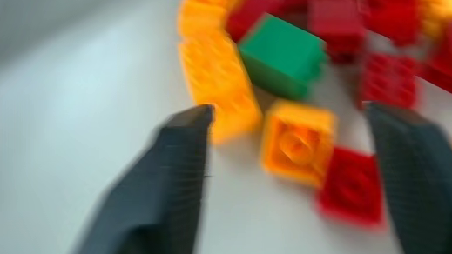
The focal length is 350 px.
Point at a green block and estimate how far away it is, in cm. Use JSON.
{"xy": [283, 56], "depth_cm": 17.7}
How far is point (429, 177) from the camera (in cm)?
6.7
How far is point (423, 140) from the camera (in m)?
0.073
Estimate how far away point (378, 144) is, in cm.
9.3
